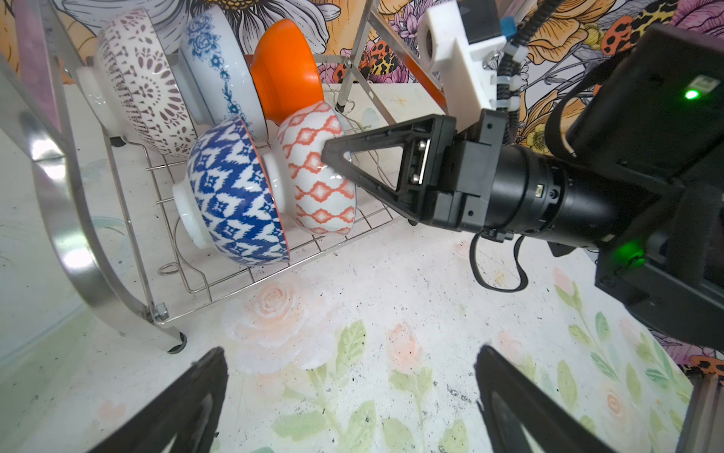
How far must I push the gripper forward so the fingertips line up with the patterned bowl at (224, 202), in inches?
3.2
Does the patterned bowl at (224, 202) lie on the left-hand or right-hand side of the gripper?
left
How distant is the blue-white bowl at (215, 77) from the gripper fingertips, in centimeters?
22.4
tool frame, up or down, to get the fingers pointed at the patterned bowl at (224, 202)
up
